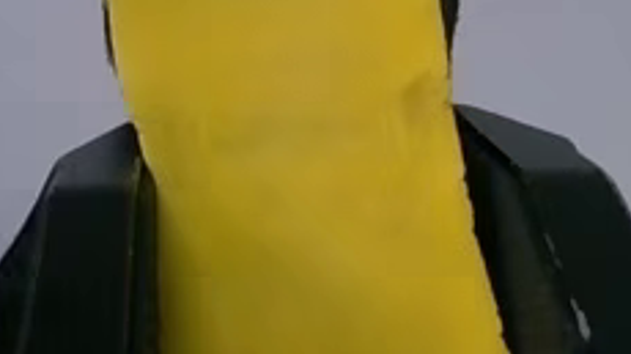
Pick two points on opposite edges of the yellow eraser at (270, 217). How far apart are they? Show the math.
Actual size ≈ 2.3 cm
Endpoints: (157, 232), (467, 192)
Apparent size = √((467 - 157)² + (232 - 192)²) = 313 px
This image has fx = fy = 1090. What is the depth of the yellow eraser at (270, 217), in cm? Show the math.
Distance from the camera = focal length × actual size / apparent size = 1090 × 2.3 / 313 = 8.0 cm
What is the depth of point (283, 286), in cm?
7.5
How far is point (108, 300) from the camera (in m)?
0.071
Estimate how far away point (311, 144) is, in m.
0.078
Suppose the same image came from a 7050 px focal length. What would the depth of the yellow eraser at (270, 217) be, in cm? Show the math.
Distance from the camera = focal length × actual size / apparent size = 7050 × 2.3 / 313 = 51.8 cm
